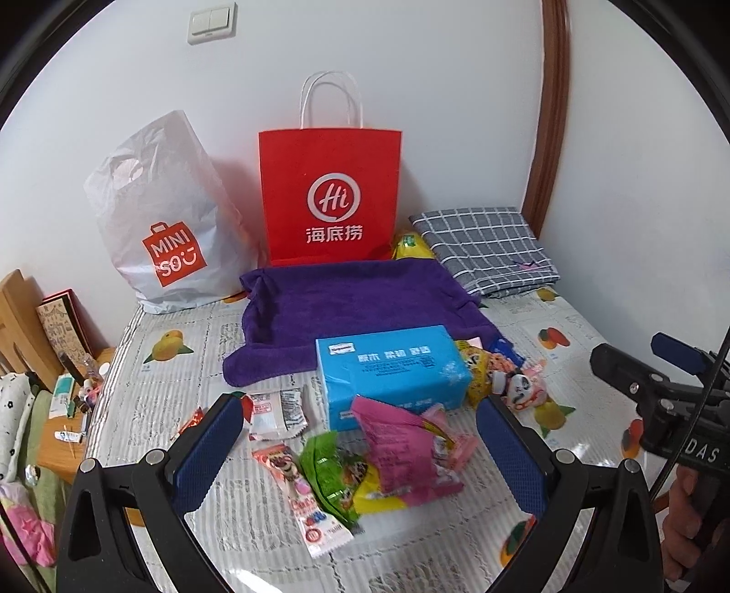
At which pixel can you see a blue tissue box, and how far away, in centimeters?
(393, 374), 27.1 centimeters

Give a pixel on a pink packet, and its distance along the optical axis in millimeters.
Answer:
(402, 451), 202 millimeters

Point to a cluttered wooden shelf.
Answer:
(62,453)

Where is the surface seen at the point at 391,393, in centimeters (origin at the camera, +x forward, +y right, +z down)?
(26.1, 3.0, 7.3)

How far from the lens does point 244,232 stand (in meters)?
0.435

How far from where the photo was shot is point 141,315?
40.4cm

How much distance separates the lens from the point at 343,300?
0.459 metres

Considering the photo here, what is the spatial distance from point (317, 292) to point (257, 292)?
4.25 inches

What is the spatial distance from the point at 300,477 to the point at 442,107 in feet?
2.205

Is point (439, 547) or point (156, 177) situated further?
point (156, 177)

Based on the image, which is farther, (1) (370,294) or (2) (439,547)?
(1) (370,294)

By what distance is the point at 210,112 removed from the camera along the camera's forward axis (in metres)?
0.345

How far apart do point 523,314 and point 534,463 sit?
0.478 metres

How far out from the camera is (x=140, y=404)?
26.8 cm

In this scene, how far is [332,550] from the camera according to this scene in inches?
6.96

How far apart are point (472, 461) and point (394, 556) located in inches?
5.02

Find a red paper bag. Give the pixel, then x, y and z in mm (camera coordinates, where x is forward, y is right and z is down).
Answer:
(330, 196), at (419, -46, -193)

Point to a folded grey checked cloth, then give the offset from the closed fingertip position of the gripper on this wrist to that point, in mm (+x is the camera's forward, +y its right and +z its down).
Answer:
[488, 246], offset (441, 291, -193)

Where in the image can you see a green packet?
(337, 479)

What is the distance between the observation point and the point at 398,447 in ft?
0.673

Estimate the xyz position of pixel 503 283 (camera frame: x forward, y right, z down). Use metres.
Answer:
(0.480, 0.272, -0.063)

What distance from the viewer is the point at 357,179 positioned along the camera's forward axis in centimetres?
41.2

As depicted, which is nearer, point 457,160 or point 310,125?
point 310,125
